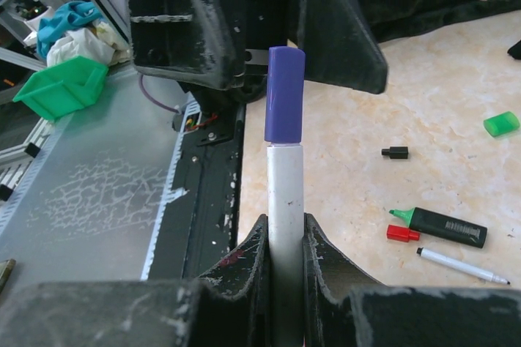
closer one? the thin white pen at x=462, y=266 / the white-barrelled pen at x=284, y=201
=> The white-barrelled pen is nearer the lens.
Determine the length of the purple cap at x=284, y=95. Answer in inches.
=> It measures roughly 1.2 in.
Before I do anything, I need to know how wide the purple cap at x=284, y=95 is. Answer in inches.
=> 0.4 in
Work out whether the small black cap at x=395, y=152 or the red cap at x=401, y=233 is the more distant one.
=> The small black cap.
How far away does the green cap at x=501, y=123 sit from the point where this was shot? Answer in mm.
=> Its depth is about 388 mm.
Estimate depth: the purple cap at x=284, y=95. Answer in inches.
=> It's about 3.9 in away.
